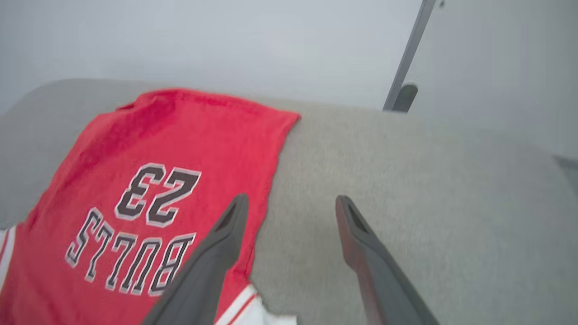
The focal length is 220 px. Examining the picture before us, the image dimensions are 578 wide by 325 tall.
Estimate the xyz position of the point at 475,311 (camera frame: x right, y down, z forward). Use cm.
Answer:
(18.9, 15.1, 21.7)

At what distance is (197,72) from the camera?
0.64 m

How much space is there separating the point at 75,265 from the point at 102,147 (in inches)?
6.29

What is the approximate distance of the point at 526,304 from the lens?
220mm

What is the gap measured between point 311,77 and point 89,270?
0.54m

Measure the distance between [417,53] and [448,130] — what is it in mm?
255

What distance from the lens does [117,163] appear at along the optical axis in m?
0.31

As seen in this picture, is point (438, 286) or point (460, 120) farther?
point (460, 120)

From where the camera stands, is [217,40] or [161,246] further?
[217,40]

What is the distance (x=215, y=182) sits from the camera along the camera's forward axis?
0.953ft

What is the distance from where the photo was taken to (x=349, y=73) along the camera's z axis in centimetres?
52.7

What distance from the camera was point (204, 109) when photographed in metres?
0.37

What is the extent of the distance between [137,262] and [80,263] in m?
0.07

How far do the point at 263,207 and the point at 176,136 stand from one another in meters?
0.18

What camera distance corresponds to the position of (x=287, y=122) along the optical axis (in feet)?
1.13

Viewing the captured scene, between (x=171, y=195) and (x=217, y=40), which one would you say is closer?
(x=171, y=195)

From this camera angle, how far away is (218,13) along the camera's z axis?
0.48 meters

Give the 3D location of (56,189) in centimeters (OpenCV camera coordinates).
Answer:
(-31.2, 3.7, 28.7)

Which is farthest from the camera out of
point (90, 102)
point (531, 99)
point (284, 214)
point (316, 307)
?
point (531, 99)

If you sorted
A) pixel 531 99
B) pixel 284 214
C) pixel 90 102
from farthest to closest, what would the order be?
1. pixel 531 99
2. pixel 90 102
3. pixel 284 214

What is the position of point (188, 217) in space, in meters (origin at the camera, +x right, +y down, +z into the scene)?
(-0.121, 0.065, 0.267)

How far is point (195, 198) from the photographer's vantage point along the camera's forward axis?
0.28 meters

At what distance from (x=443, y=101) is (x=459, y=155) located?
13.82 inches
